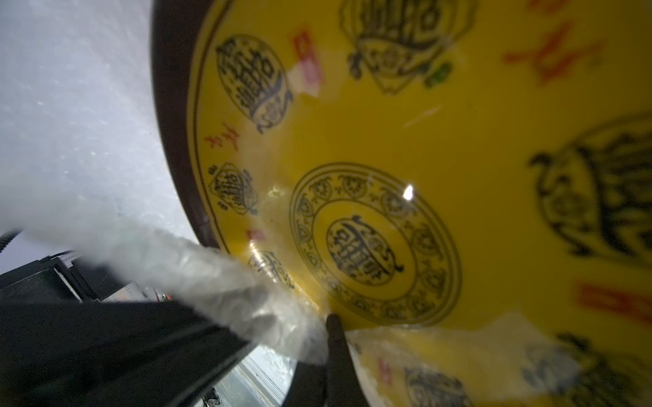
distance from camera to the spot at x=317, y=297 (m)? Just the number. 0.099
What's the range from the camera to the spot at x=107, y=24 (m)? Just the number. 0.118
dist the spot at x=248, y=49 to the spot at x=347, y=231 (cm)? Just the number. 5.8
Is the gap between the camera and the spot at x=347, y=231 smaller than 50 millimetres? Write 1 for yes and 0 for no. 0
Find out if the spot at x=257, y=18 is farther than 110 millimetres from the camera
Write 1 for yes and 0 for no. 0
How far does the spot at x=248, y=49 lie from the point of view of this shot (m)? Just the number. 0.063
